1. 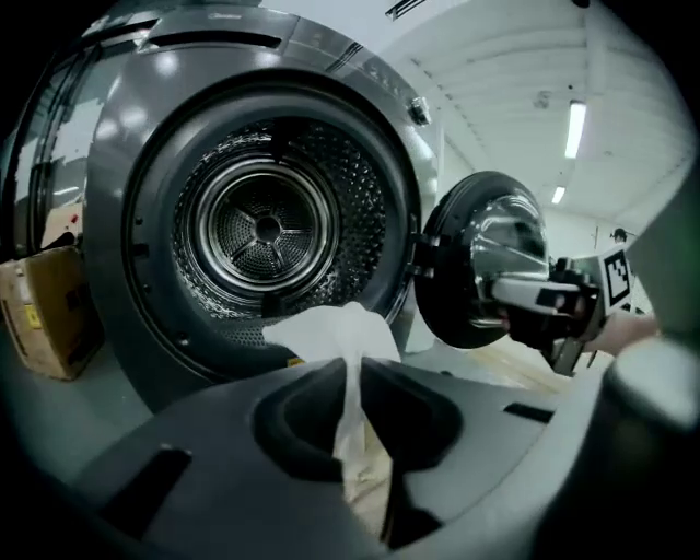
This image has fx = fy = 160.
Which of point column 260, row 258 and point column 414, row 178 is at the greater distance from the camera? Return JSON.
{"result": "point column 260, row 258"}
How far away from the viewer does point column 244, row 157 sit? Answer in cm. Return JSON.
{"result_cm": 41.5}
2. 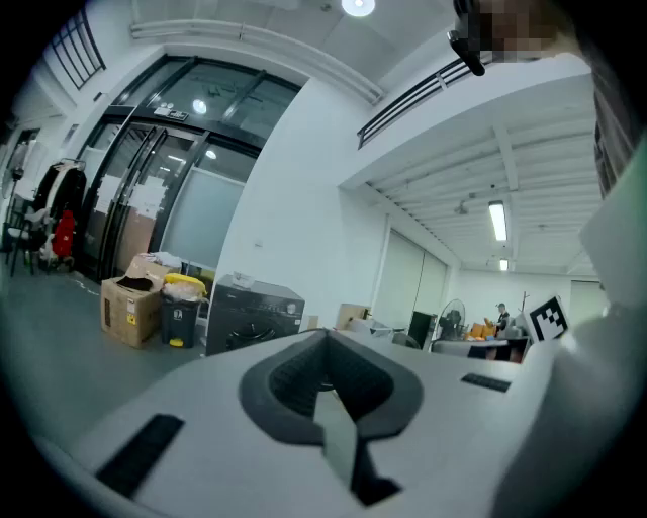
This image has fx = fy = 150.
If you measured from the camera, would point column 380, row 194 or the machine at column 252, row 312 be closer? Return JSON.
{"result": "machine at column 252, row 312"}
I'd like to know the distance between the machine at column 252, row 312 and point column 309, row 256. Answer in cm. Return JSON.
{"result_cm": 117.5}
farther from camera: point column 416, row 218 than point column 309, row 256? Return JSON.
{"result": true}
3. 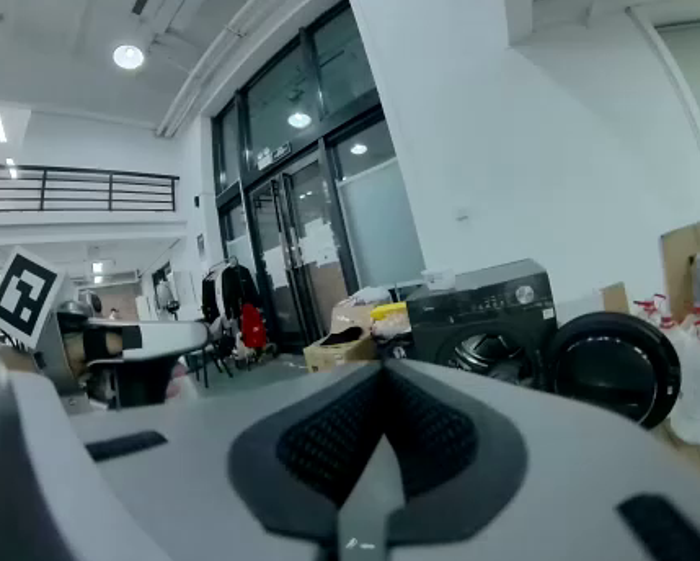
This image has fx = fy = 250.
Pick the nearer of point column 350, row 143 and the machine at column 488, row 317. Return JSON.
{"result": "machine at column 488, row 317"}
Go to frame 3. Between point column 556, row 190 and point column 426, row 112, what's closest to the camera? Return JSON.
{"result": "point column 556, row 190"}
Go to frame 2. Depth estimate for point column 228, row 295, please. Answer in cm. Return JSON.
{"result_cm": 79.4}
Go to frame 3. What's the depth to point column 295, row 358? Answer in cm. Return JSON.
{"result_cm": 326.2}
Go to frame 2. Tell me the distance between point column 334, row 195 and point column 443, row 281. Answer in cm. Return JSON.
{"result_cm": 458.8}
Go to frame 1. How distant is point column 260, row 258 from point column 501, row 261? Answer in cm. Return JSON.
{"result_cm": 72.3}
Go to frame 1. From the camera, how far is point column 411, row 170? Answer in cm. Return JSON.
{"result_cm": 27.2}
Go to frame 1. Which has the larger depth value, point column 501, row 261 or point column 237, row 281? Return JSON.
{"result": "point column 237, row 281"}
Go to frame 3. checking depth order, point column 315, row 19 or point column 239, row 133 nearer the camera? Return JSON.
{"result": "point column 315, row 19"}
